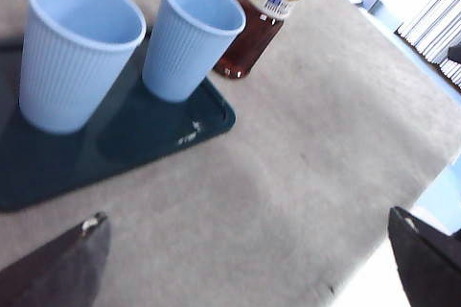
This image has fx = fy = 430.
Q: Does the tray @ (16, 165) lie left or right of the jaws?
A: left
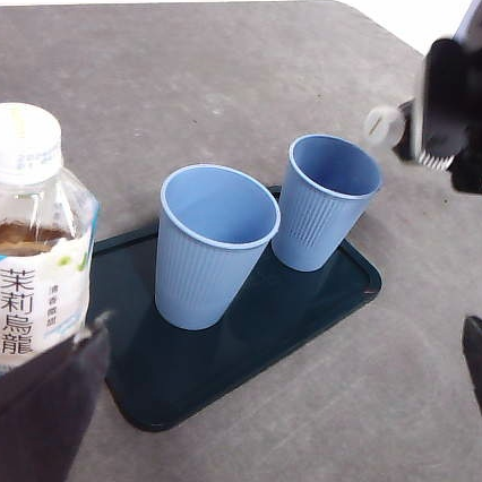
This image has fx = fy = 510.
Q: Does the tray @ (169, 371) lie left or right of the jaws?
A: left
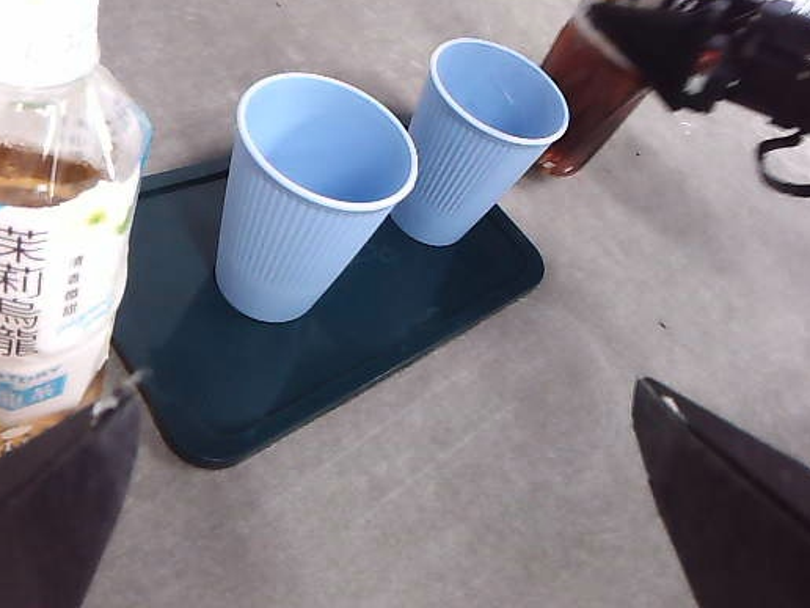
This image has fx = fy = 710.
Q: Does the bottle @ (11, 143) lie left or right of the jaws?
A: left
